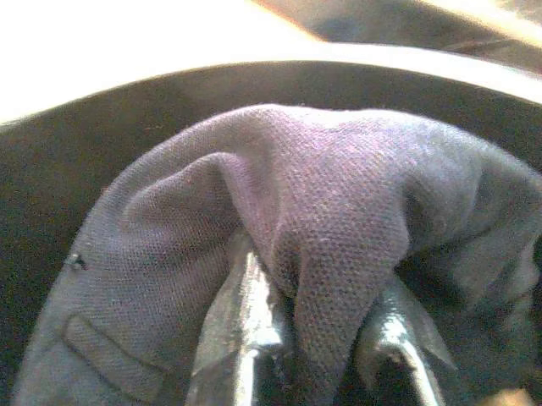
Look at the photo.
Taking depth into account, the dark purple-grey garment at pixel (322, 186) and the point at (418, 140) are 0.8 inches apart.
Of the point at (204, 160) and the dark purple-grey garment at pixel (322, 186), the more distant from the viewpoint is the point at (204, 160).
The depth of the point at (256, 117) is 3.2 inches.
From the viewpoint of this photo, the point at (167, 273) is 3.9 inches away.
